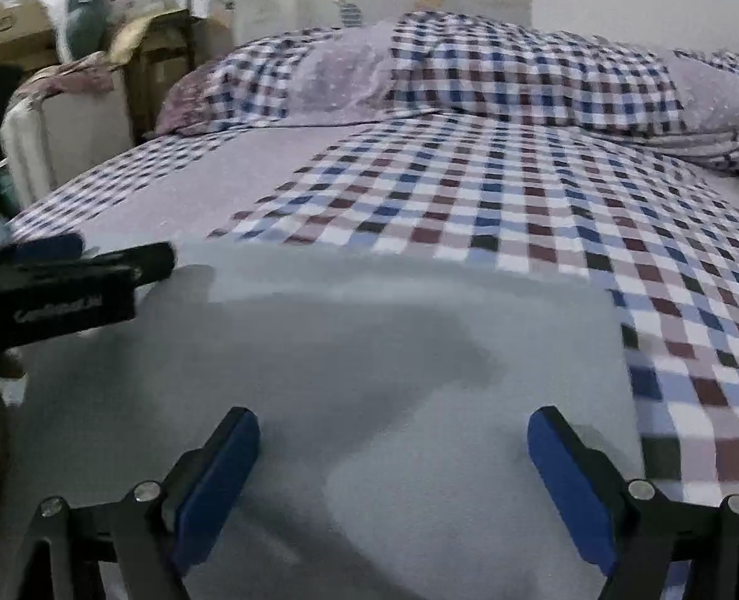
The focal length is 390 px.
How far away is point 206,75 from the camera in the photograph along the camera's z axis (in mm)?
783

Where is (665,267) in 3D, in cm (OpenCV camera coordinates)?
(26.0, -2.9, 26.2)

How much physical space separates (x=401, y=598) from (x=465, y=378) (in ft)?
0.261

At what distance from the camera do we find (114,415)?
0.122 m

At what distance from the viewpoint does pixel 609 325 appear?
146mm

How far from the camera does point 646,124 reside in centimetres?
57.9

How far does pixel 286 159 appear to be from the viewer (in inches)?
21.22

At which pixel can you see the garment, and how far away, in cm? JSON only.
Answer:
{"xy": [372, 373], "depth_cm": 13.6}

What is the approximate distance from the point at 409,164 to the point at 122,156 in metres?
0.676

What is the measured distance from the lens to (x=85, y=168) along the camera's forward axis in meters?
0.884

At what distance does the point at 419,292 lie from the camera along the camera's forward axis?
16.6 cm

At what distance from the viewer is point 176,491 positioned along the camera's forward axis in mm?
68

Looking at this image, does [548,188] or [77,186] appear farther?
[77,186]

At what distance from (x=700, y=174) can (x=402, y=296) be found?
31.47 inches

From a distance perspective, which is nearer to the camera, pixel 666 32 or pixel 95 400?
pixel 95 400

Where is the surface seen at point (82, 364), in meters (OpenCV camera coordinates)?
(-0.136, 0.030, 0.140)

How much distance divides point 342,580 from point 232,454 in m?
0.046

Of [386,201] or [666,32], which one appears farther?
[666,32]
